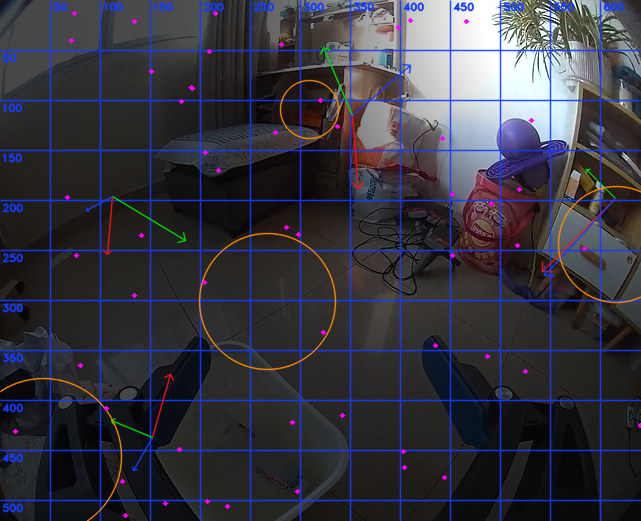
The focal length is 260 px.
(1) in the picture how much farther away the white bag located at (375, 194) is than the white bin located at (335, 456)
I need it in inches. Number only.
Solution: 33.9
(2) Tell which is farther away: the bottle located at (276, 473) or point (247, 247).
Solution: point (247, 247)
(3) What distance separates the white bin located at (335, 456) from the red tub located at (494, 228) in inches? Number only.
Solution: 34.3
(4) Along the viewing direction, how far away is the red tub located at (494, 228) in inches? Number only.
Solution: 30.1
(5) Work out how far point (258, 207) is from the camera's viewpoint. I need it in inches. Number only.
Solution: 41.0
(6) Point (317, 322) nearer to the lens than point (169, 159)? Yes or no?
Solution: yes
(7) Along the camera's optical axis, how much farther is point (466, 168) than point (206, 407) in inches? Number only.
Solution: 25.7
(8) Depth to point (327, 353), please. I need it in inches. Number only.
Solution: 23.7
